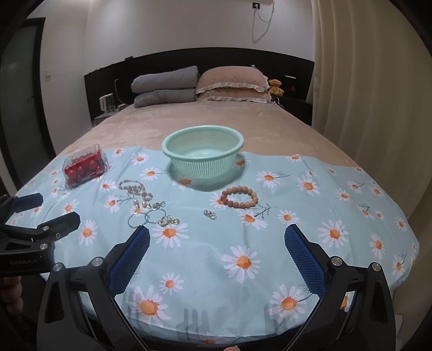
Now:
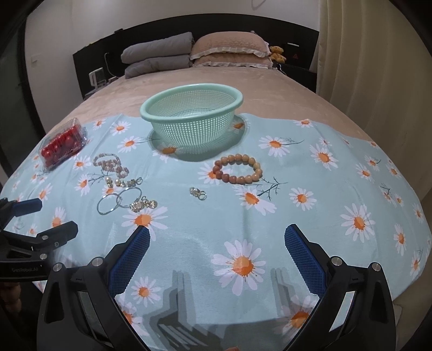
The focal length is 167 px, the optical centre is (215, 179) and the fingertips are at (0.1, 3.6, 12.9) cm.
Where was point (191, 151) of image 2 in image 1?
[203, 183]
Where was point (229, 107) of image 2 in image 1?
[232, 150]
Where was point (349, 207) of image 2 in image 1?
[325, 222]
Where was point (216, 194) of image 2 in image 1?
[224, 215]
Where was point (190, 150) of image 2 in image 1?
[202, 182]
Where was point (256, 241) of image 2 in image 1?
[252, 247]
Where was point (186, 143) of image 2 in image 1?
[199, 177]
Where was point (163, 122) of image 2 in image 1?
[181, 159]
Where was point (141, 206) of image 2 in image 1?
[166, 222]
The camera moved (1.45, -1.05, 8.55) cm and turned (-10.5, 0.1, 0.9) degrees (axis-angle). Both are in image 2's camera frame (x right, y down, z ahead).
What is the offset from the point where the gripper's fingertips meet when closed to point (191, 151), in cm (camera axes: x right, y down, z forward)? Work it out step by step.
Same point in image 1: (203, 183)
Lens distortion: too large to triangulate
Depth by eye ≈ 29.7 cm
Right of the camera ≈ -4.4 cm
Down from the camera ≈ -5.2 cm
Offset = (right, down, depth) - fingertips = (-4.4, -5.2, 29.7) - (0.1, 3.6, 12.9) = (-4.5, -8.8, 16.8) cm
Between the fingers? no
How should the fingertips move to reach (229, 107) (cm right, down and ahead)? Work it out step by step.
Same point in image 1: (232, 150)
Lens distortion: too large to triangulate
Depth by eye ≈ 25.2 cm
Right of the camera ≈ 2.2 cm
Down from the camera ≈ -11.7 cm
Offset = (right, down, depth) - fingertips = (2.2, -11.7, 25.2) - (0.1, 3.6, 12.9) = (2.1, -15.3, 12.3) cm
Between the fingers? no
